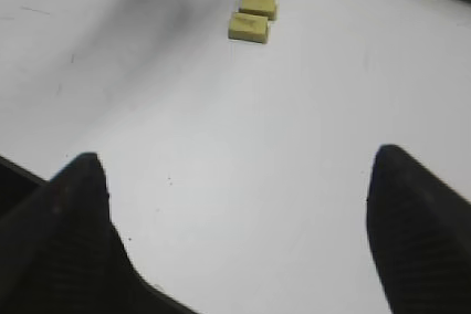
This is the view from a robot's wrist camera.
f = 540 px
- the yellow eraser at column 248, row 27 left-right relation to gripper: right
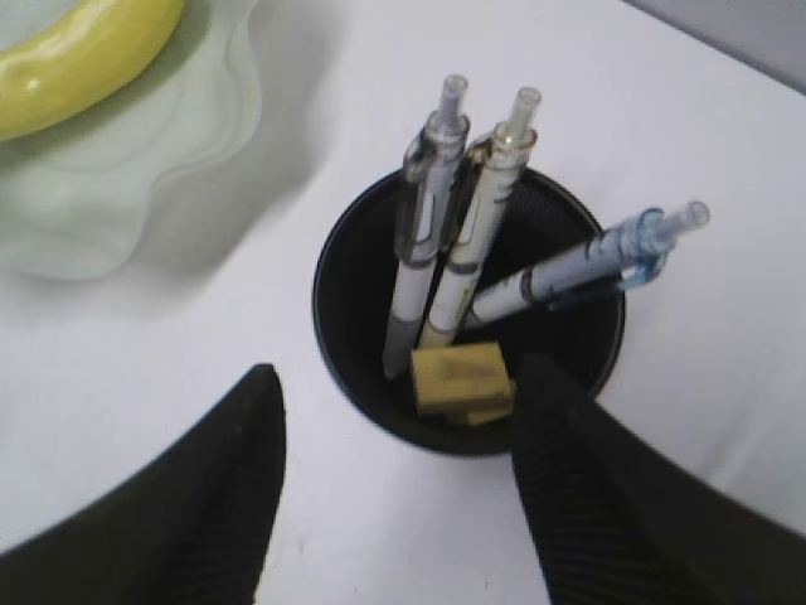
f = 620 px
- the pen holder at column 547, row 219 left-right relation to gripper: right
